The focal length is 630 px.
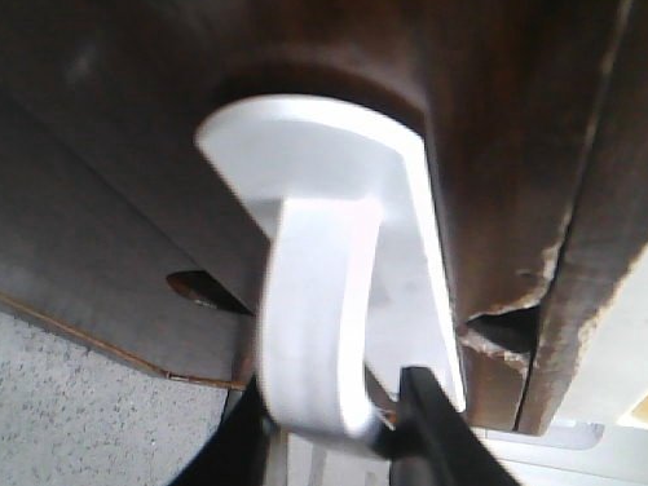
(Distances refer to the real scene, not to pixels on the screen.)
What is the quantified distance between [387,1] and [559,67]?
0.065 feet

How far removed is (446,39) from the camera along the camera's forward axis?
0.063 metres

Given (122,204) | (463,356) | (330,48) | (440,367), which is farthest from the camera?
(463,356)

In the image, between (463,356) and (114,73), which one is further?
(463,356)

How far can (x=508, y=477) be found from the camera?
0.075 meters

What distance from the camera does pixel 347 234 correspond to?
8.3 centimetres

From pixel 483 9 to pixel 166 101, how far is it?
1.64 inches

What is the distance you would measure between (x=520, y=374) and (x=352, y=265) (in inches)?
5.21

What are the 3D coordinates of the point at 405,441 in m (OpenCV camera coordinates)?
(0.013, 0.030, 0.098)

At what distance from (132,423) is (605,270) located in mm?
295

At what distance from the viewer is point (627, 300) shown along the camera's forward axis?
14.7cm

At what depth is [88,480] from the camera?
31.6 centimetres

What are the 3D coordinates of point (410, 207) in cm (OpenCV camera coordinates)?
(1.2, -0.5, 8.4)

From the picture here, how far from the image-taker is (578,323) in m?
0.143

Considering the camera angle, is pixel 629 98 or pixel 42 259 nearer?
pixel 629 98

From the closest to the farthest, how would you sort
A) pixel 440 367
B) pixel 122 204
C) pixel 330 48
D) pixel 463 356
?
1. pixel 330 48
2. pixel 122 204
3. pixel 440 367
4. pixel 463 356

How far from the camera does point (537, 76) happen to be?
6.7 cm

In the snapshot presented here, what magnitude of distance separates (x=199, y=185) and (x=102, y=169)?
0.016 meters

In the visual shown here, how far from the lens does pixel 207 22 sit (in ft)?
0.217

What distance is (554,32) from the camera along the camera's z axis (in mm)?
61

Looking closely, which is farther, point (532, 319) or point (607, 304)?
point (532, 319)

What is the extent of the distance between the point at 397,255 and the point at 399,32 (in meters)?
0.042

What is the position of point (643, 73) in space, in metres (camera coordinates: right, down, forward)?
(0.033, -0.018, 0.065)
